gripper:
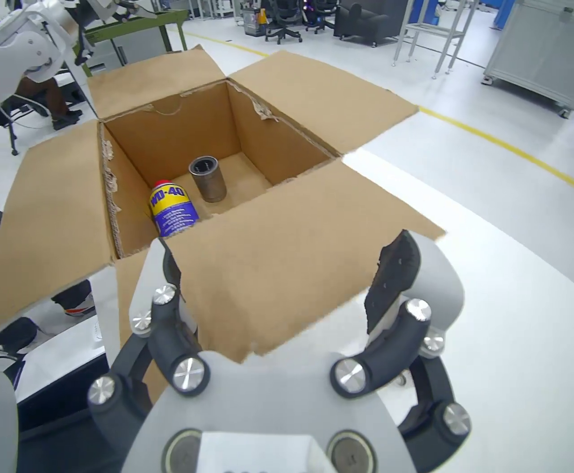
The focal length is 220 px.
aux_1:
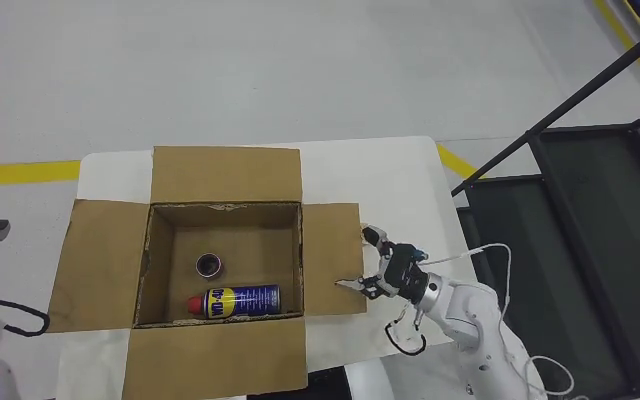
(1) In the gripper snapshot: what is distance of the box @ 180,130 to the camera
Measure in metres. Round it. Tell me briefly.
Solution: It's 0.40 metres away.
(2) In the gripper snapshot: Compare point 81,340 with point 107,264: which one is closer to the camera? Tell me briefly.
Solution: I'd say point 107,264.
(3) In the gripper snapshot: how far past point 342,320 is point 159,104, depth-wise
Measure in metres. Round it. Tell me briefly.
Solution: Roughly 0.07 metres.
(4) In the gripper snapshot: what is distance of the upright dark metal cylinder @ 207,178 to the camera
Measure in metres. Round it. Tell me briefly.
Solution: Around 0.37 metres.
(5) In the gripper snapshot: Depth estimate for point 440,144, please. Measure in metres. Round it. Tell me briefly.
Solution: 1.47 metres.
